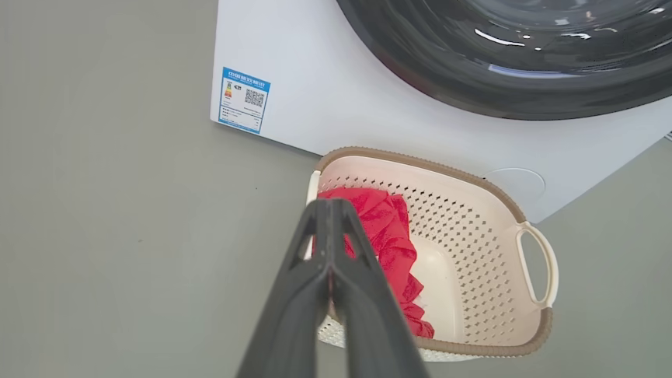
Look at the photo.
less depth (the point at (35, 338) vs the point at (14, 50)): the point at (35, 338)
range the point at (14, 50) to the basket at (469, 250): 79.1 centimetres
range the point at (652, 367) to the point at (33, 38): 116.2 centimetres
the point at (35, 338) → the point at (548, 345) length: 66.9 centimetres
